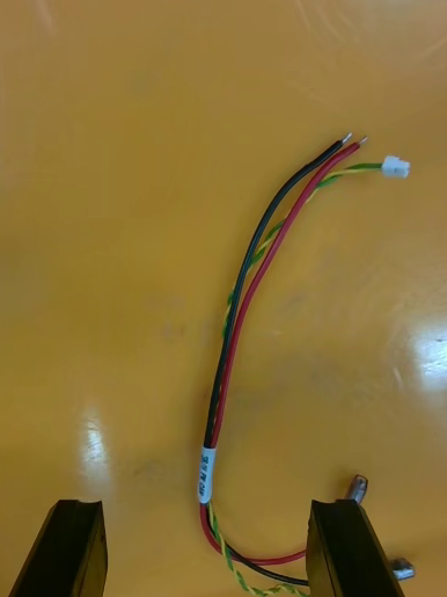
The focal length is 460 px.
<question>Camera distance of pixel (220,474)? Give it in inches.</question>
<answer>6.1 in</answer>
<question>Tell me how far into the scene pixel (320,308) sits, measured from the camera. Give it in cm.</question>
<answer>13.5 cm</answer>
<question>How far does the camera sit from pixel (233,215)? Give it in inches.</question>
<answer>4.8 in</answer>
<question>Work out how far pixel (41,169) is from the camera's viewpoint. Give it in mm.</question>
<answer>111 mm</answer>
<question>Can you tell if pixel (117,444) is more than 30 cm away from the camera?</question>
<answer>nope</answer>
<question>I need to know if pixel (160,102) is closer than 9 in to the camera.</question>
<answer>yep</answer>
